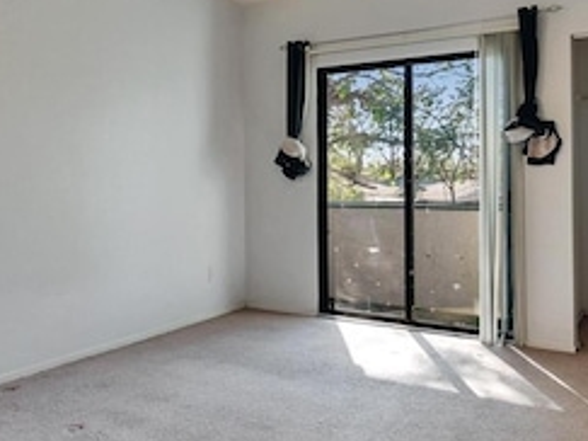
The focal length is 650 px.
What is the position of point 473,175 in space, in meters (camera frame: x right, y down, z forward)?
(1.34, -0.36, 4.98)

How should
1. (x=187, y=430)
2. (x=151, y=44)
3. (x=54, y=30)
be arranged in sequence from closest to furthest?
(x=187, y=430)
(x=54, y=30)
(x=151, y=44)

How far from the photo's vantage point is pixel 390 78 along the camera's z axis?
526 cm

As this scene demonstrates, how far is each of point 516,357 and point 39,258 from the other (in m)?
3.13

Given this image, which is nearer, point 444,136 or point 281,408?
point 281,408

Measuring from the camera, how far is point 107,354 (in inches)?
175

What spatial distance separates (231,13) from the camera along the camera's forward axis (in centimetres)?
559

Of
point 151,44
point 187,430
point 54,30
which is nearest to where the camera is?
point 187,430

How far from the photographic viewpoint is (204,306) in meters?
5.46

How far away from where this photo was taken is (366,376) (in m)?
3.98

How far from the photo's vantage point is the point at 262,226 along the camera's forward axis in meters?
5.82

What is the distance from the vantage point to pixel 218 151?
5556 millimetres

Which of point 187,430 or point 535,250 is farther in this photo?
point 535,250

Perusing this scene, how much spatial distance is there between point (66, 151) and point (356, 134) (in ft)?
7.84

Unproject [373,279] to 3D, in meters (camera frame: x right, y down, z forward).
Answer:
(0.65, 0.47, 5.50)

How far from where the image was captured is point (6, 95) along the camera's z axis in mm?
3774

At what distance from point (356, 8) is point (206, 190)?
193 centimetres

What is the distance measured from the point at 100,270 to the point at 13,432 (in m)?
1.52

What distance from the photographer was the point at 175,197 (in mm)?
5109

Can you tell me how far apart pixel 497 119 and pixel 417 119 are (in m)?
0.73

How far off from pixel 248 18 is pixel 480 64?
216 cm

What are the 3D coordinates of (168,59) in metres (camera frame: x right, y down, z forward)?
(-0.99, -1.27, 4.95)

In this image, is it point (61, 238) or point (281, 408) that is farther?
point (61, 238)
